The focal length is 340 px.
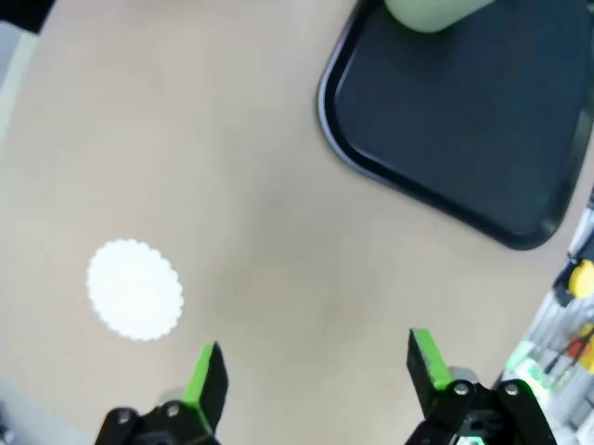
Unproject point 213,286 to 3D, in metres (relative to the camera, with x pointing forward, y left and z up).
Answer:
(0.284, 0.071, -0.050)

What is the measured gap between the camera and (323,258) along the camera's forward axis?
0.916ft

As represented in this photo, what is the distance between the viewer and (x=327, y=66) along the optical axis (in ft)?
0.781

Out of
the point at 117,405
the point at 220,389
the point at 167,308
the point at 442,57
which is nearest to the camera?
the point at 220,389

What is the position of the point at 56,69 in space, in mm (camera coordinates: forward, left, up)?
(241, 232, 153)

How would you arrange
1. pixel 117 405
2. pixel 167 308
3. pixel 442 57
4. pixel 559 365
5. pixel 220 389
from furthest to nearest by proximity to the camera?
pixel 559 365, pixel 117 405, pixel 167 308, pixel 442 57, pixel 220 389

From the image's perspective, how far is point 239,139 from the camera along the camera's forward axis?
0.259m

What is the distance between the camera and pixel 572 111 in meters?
0.247

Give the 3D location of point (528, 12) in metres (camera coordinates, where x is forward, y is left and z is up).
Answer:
(0.227, -0.232, 0.215)

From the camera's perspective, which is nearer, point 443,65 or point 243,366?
point 443,65

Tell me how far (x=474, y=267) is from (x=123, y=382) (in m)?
0.378

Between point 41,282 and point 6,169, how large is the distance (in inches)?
5.06

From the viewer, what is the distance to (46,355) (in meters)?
0.305

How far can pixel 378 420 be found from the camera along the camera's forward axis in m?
0.317

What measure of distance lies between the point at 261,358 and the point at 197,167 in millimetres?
181

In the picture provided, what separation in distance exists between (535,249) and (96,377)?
49.0cm

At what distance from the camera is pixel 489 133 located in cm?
25.5

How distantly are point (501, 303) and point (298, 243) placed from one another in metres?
0.214

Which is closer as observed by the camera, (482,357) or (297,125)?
(297,125)

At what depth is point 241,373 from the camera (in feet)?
0.993

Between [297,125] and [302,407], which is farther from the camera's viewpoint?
[302,407]

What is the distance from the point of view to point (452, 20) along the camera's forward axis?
8.01 inches

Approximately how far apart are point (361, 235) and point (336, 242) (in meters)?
0.022
